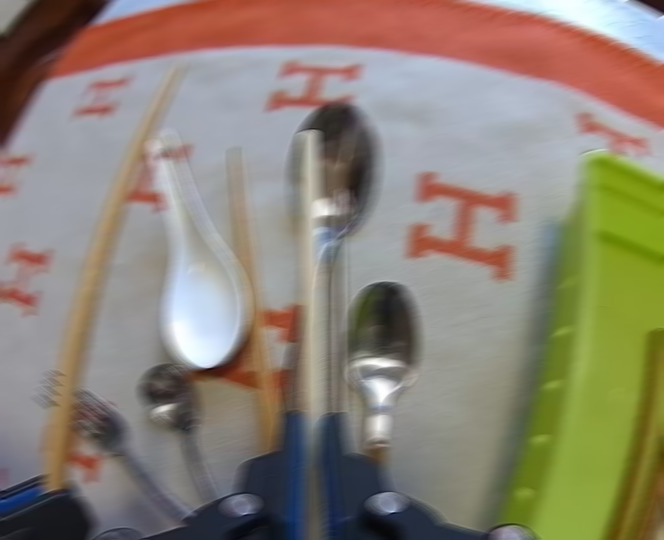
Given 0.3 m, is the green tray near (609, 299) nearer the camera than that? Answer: Yes
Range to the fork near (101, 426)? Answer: 0.165 m
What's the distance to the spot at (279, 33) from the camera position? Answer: 0.237 m
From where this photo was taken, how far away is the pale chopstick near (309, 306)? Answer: 0.136 m
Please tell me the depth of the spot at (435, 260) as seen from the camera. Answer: 0.168 m
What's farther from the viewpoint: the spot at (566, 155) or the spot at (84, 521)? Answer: The spot at (566, 155)
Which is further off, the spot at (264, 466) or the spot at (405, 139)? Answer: The spot at (405, 139)
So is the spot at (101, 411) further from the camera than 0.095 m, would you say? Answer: Yes
